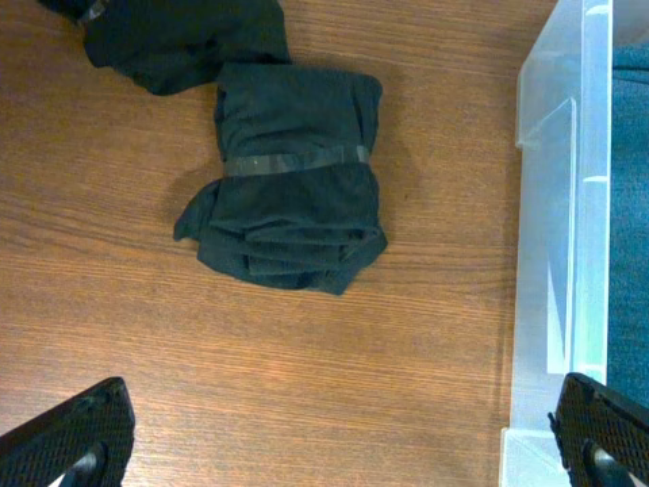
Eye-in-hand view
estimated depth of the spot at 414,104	33.6cm
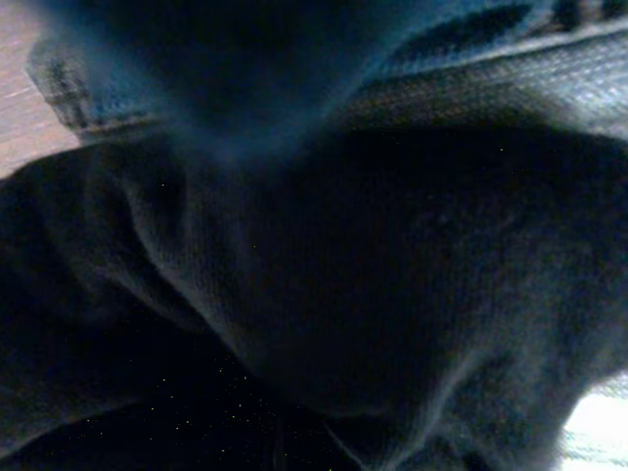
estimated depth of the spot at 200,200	8.9cm
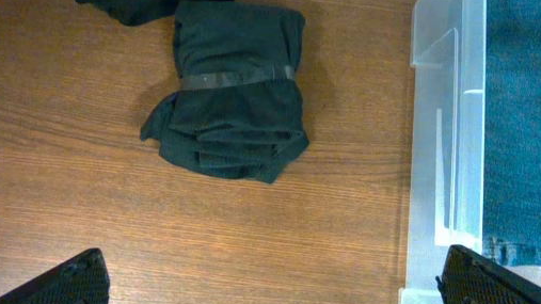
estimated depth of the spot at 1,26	34.3cm
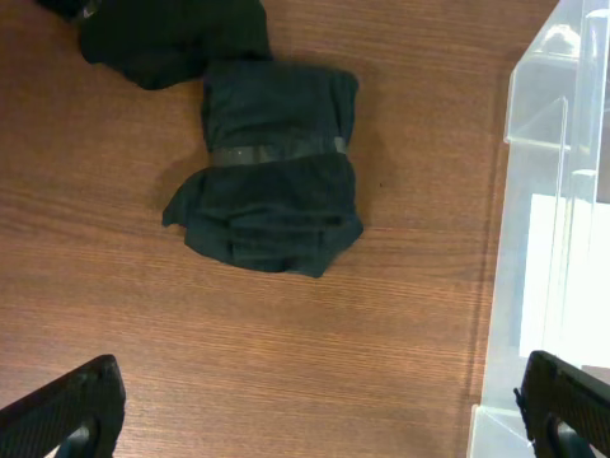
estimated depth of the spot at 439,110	33.3cm
